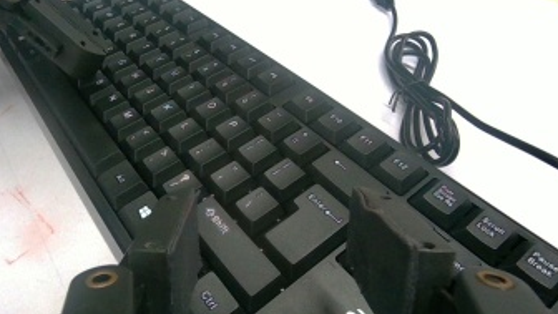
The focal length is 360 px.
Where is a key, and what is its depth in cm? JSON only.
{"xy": [246, 269], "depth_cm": 13.2}
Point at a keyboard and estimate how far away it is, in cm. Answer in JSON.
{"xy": [195, 117], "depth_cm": 18.6}
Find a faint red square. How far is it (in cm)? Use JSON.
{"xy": [10, 225], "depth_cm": 17.3}
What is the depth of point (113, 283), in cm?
6.7
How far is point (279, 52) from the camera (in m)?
0.25
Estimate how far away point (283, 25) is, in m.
0.27
